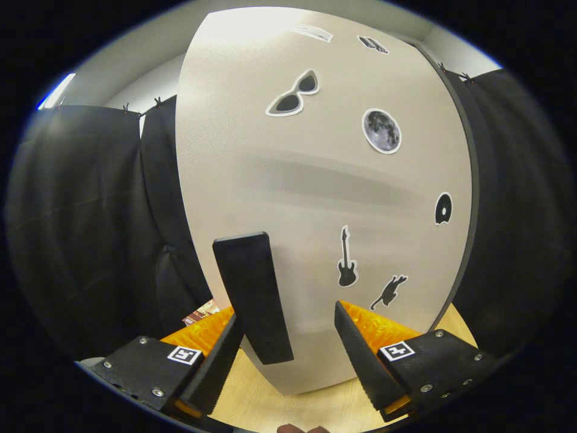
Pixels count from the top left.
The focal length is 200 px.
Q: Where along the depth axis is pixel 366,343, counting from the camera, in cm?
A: 8.1
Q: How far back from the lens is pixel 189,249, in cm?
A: 98.7
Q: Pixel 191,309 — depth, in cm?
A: 96.2
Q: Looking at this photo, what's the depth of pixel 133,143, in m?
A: 0.822
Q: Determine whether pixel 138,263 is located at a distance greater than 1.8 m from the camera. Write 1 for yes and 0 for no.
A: 0
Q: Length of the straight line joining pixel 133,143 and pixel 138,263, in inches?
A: 31.7
